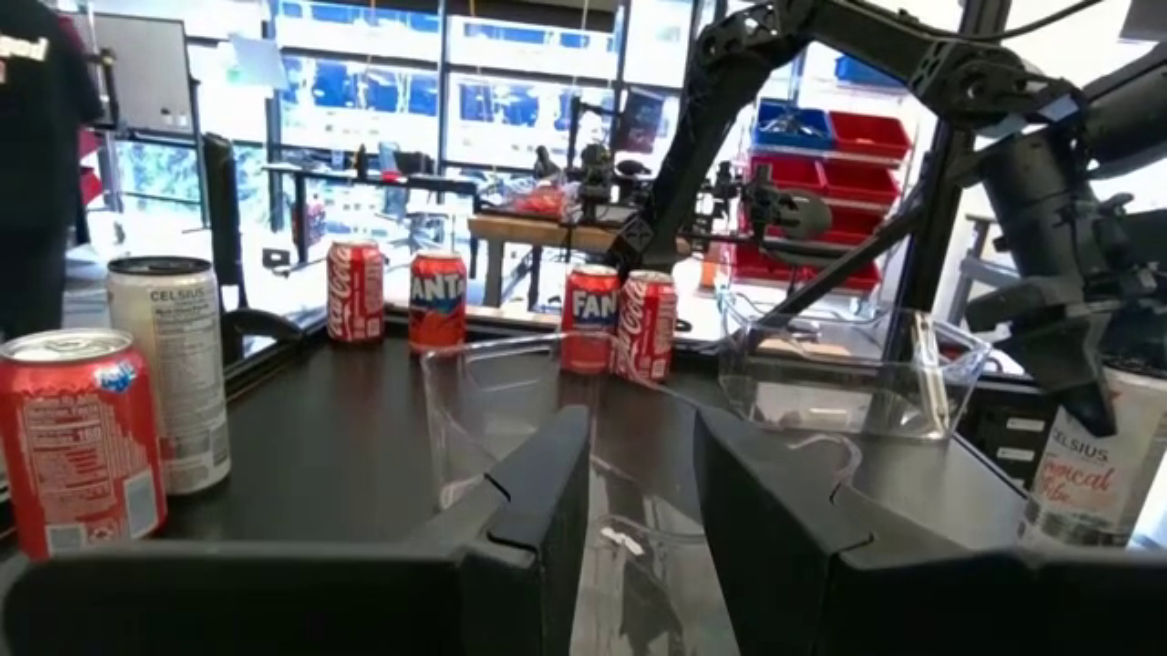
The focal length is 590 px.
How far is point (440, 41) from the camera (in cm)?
425.7
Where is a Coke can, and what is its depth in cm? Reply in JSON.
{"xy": [646, 327], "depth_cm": 67.5}
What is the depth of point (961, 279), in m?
3.38
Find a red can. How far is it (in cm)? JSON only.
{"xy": [354, 256], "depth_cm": 69.2}
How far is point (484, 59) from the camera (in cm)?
428.6
